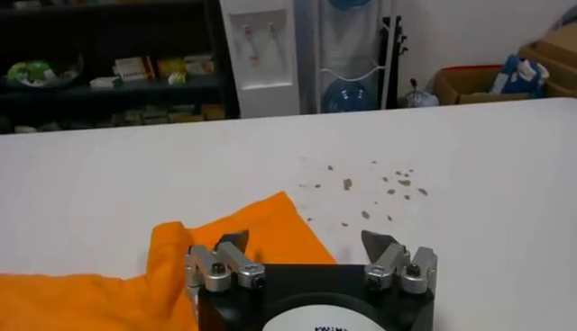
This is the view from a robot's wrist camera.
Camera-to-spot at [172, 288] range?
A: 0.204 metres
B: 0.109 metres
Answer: A
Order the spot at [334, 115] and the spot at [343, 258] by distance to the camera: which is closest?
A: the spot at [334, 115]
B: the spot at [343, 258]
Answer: B
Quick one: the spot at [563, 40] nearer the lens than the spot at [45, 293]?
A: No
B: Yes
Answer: A
